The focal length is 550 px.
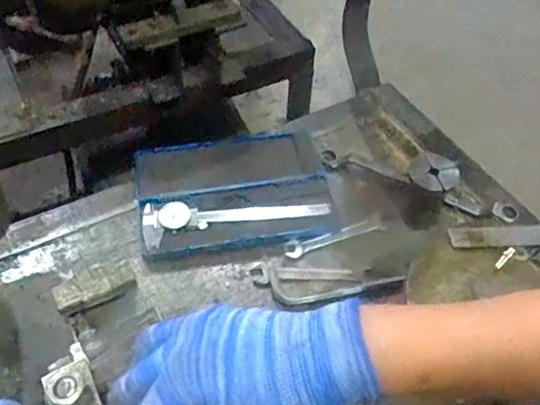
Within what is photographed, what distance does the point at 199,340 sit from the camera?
0.922 feet

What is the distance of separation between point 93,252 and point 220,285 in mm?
161

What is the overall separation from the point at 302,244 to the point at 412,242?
143 millimetres

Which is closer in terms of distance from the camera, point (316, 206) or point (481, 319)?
point (481, 319)

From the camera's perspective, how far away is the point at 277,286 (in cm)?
63.9

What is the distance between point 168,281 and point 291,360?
39.3cm

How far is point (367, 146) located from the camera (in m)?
0.776

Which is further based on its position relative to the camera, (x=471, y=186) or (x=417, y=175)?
(x=471, y=186)

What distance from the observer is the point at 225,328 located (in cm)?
28.8

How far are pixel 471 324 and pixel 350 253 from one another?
15.97 inches

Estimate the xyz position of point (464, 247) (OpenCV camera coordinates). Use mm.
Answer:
(174, 41, 495)

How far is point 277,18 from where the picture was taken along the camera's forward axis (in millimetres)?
982

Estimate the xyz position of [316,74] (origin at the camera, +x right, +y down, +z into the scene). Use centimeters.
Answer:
(8.1, -22.2, 96.3)

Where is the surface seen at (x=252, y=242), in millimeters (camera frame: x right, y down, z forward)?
(-20, 48, 662)

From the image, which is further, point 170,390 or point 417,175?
point 417,175

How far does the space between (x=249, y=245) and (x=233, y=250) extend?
21 millimetres

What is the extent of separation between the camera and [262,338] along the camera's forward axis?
28.3 cm

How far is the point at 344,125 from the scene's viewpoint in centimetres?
81.2

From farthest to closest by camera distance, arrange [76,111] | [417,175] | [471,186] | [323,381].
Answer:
[76,111], [471,186], [417,175], [323,381]

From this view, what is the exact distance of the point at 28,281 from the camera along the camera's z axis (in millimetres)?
644

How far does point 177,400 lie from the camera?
0.918 feet

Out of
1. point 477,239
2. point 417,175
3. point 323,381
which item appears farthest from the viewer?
point 417,175

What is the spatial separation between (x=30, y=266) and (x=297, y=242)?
32.0 cm
